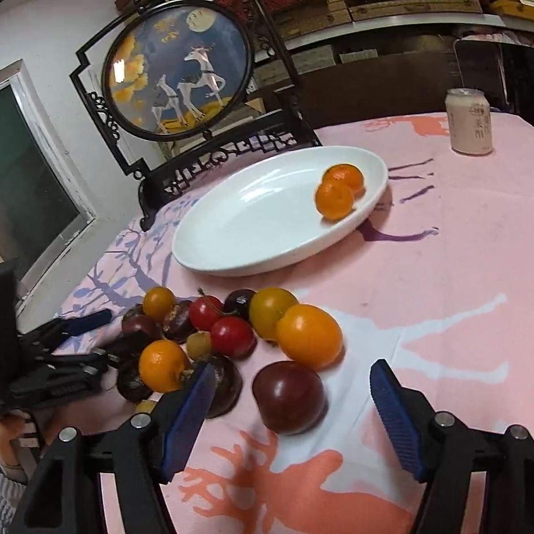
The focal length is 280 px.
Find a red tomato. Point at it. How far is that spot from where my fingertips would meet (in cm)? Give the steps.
Where the fingertips would meet: at (296, 370), depth ≈ 12.9 cm
Red tomato: at (231, 336), depth ≈ 18.1 cm
Ahead = object depth - fingertip depth = 18.1 - 12.9 = 5.2 cm
Right of the fingertips ≈ -4.3 cm
Down from the fingertips ≈ -0.8 cm
Distance = √(ahead² + right² + down²) = √(5.2² + (-4.3)² + (-0.8)²) = 6.8 cm
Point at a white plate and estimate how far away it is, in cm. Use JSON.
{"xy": [258, 222], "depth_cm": 31.5}
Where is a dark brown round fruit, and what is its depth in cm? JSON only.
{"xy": [289, 392], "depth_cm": 12.8}
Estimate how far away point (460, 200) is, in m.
0.224
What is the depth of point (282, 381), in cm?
13.2
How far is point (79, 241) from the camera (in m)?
1.047
